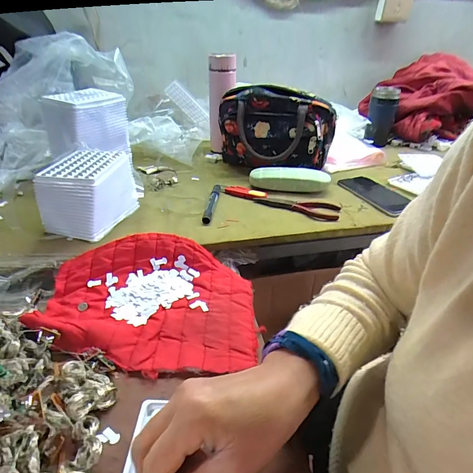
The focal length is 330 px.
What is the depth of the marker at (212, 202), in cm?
60.3
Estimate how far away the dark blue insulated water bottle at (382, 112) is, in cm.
91.4
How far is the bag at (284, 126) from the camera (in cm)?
71.8
